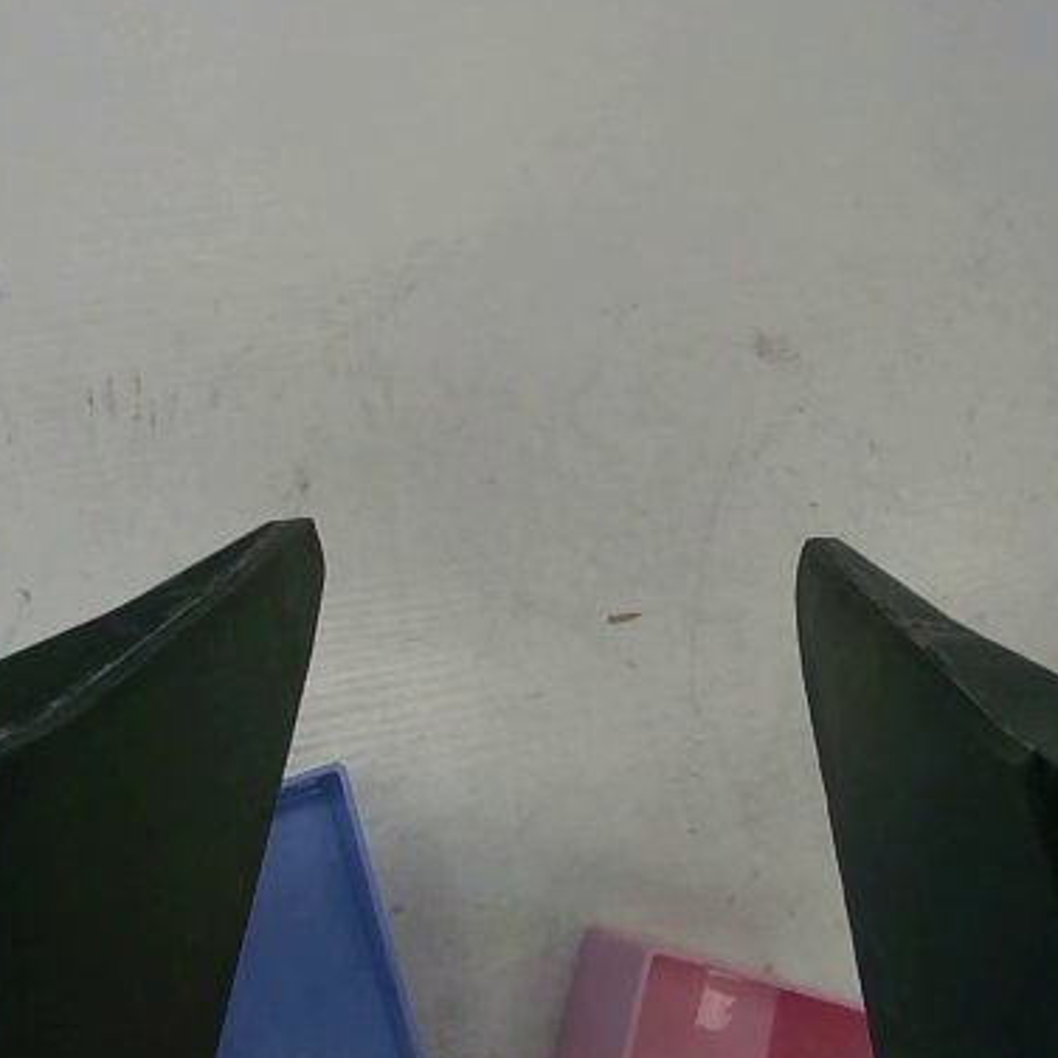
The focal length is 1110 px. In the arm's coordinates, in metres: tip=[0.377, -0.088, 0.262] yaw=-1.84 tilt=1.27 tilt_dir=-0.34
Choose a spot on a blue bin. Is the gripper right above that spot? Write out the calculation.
Blue bin: pixel (319, 1008)
Going straight down, the gripper lands at: (410, 741)
Error right in the picture ≈ -0.023 m
Error up in the picture ≈ -0.082 m
Picture right, in the arm's axes = (cos(yaw), sin(yaw)) = (cos(-1.84), sin(-1.84)) = (-0.266, -0.964)
Picture up, in the arm's axes = (-sin(yaw), cos(yaw)) = (0.964, -0.266)
Move = error right · picture right + error up · picture up = -0.023 · (-0.266, -0.964) + (-0.082) · (0.964, -0.266) = (-0.073, 0.044) m
Goal = tip + move = (0.377, -0.088) + (-0.073, 0.044) = (0.304, -0.044) m
Distance to move = √((-0.073)² + 0.044²) = 0.085 m
Lined up (within 0.02 m)? 0.085 ≥ 0.02, so no
